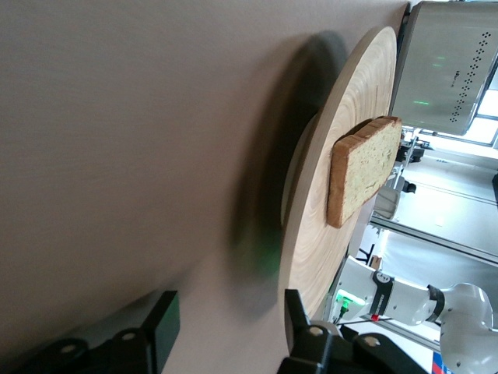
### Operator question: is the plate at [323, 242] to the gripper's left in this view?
no

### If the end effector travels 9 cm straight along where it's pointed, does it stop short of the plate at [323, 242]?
yes

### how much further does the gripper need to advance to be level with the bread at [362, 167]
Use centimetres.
10.9 cm

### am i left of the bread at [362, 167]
yes

